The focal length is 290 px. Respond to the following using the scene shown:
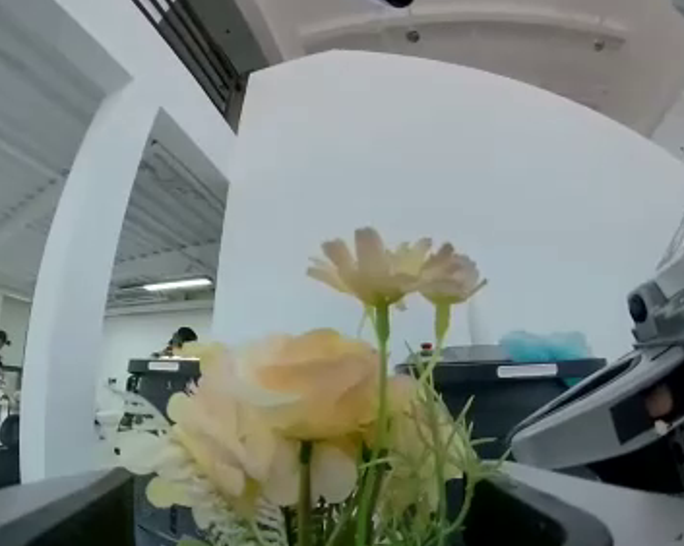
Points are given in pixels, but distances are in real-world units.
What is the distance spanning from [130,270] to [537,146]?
17.151 feet

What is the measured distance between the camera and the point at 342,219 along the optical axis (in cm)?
179.3

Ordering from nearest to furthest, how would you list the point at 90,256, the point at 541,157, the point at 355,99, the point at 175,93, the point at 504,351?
the point at 504,351, the point at 90,256, the point at 175,93, the point at 541,157, the point at 355,99

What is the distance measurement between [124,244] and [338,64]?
128.52 inches

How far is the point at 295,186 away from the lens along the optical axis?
1941 millimetres

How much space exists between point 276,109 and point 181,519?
266.1 centimetres

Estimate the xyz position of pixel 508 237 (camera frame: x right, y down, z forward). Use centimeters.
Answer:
(94.7, -22.4, 159.8)

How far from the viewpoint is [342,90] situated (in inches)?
86.85

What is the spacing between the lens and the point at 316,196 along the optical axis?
1.882m

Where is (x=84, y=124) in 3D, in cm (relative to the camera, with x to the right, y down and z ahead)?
(-176.8, -114.9, 156.6)

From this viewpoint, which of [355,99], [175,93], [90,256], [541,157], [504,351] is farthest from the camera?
[355,99]

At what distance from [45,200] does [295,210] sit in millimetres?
2543

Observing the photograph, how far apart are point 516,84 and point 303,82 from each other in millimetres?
1680

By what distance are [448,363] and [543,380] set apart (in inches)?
8.33

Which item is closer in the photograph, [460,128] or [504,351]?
[504,351]

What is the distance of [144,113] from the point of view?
1.245 metres

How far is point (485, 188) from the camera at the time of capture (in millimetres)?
1719

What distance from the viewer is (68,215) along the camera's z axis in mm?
887

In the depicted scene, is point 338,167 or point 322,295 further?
point 338,167

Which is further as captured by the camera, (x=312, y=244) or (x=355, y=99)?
(x=355, y=99)

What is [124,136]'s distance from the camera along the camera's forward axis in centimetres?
111.9

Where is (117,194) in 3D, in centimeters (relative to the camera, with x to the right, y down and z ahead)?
(-95.9, -38.0, 106.7)

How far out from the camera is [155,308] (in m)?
5.005
